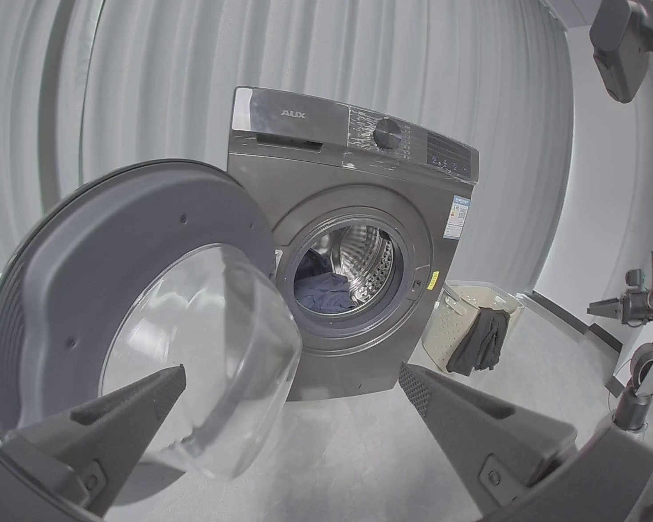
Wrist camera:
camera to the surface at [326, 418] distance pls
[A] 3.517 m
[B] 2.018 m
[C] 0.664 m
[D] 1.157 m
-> [C]
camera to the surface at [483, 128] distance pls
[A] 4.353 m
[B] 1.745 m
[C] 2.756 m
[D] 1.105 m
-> [D]
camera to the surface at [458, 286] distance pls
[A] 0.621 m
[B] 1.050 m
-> [B]
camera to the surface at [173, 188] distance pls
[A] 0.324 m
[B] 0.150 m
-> [B]
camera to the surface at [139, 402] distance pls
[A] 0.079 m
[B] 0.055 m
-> [B]
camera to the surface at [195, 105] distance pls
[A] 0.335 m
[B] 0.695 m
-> [B]
